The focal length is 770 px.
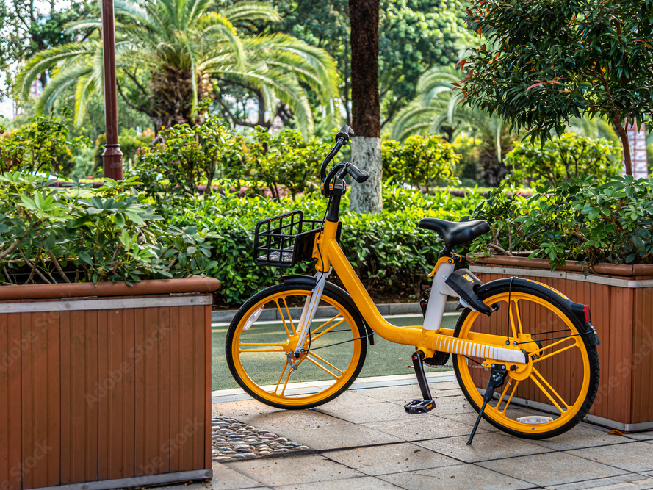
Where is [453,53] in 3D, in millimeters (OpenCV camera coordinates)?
(5965, -8969, 36043)

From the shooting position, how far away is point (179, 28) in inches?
802

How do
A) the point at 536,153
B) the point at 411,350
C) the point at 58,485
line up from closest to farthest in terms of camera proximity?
the point at 58,485, the point at 411,350, the point at 536,153

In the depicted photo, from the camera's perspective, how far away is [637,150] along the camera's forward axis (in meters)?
19.4

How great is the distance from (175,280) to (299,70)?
1960 cm

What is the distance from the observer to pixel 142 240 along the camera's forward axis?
3846 mm

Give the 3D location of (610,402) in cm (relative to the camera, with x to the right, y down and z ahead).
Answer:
(164, 91, 444)

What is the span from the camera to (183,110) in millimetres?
20656

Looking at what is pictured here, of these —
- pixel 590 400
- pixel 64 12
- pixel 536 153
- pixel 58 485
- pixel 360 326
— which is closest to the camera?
pixel 58 485

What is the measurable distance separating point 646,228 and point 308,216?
621 centimetres

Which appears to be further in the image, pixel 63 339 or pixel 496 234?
pixel 496 234

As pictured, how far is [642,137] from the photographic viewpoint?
1998 centimetres

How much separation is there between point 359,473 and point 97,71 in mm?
18022

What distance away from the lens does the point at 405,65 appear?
35880 millimetres

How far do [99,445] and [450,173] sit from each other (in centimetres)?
1330

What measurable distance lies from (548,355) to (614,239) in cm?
85

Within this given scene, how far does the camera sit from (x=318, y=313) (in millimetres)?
9140

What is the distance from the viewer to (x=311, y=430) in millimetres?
4515

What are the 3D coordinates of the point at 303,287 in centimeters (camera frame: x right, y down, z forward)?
(-15, 27, 487)

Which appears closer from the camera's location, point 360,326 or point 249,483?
point 249,483

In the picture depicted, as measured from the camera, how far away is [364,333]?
16.2ft

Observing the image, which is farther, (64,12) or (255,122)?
(255,122)

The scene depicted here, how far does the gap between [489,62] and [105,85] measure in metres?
6.40
